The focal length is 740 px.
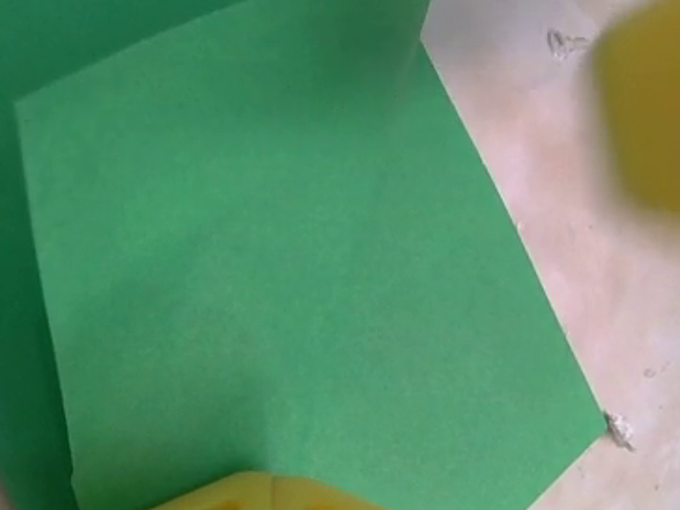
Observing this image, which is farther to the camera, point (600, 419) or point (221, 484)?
point (600, 419)

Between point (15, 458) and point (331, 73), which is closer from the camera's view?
point (15, 458)

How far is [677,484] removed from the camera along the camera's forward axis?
158 mm

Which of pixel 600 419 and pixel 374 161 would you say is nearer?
pixel 374 161

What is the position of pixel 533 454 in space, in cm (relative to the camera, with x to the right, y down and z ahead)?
(3.3, 3.5, 13.2)

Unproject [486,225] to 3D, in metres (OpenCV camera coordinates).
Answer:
(0.026, -0.005, 0.133)

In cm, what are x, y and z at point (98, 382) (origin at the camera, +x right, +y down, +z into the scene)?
(-2.9, 1.5, 8.6)

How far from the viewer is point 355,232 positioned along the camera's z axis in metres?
0.115

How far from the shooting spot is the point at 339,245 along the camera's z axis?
112mm

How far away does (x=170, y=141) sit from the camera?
97 mm

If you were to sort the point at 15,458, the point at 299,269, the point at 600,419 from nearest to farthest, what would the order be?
1. the point at 15,458
2. the point at 299,269
3. the point at 600,419

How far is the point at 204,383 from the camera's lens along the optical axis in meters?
0.095

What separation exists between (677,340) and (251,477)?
11.4 cm

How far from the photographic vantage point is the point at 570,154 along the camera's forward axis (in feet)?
0.502

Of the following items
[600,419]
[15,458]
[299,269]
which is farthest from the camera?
[600,419]

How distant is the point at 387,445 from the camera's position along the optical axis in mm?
112

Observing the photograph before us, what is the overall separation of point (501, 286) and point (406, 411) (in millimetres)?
31

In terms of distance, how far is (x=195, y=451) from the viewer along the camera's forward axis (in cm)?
9.3

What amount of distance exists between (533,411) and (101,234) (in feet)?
0.272

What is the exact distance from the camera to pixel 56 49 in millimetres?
89

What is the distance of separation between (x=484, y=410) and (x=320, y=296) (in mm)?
38

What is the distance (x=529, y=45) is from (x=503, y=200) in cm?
3.5

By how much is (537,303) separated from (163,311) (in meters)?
0.074
